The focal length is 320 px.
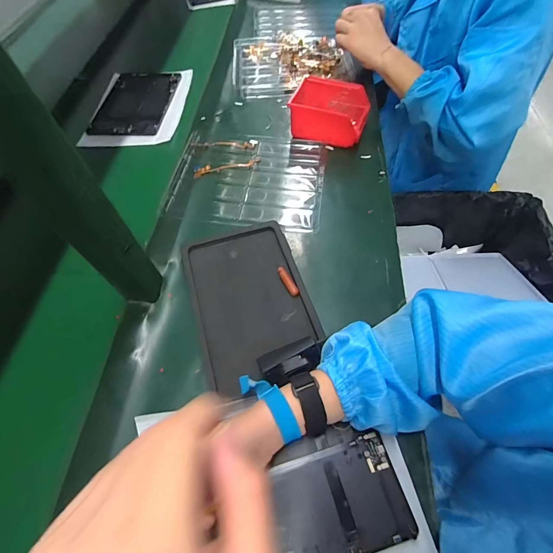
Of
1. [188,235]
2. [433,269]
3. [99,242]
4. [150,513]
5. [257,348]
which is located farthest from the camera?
[433,269]

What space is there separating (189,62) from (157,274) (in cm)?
64.1

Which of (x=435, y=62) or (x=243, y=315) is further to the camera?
(x=435, y=62)

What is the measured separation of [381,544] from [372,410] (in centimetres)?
12.5

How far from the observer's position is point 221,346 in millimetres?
416

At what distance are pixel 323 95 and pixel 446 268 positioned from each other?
50.5cm

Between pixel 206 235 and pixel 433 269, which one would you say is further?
pixel 433 269

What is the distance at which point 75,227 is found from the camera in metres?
0.32

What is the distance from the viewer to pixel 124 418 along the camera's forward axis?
377 millimetres

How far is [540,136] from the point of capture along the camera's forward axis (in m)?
1.62

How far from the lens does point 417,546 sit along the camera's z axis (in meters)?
0.31

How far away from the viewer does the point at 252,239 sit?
50.6 cm

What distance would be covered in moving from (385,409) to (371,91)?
2.316 ft

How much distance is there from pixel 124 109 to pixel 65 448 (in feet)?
2.21

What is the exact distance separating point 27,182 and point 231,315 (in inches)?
10.24

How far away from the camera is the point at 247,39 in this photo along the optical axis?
84.7 cm

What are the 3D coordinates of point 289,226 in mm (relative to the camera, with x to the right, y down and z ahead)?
(22, -83, 535)

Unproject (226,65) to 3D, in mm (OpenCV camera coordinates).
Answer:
(-122, -510, 780)

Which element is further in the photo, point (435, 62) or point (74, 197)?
point (435, 62)

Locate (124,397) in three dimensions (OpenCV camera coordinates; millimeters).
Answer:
(-185, 147, 394)

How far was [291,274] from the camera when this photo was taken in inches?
18.35

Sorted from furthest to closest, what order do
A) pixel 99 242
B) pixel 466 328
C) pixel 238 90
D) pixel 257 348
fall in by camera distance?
pixel 238 90, pixel 257 348, pixel 99 242, pixel 466 328

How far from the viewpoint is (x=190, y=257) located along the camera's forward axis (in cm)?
49.1
